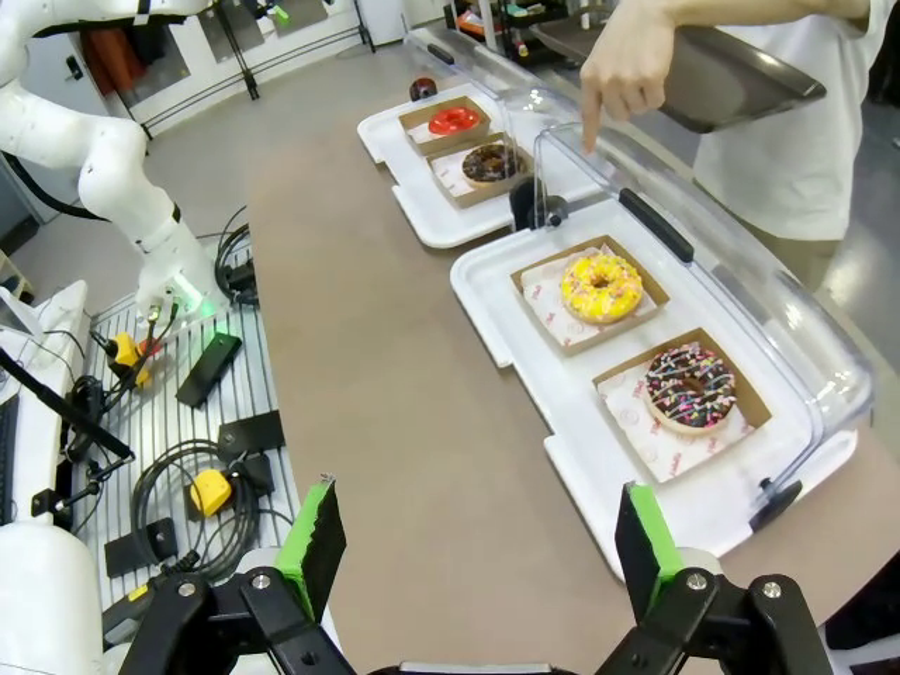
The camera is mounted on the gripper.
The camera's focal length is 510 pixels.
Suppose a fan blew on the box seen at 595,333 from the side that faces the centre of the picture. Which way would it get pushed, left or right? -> right
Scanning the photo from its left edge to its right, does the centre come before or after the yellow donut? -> before
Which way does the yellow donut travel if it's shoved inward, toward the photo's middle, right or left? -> left
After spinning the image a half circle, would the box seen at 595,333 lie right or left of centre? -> left
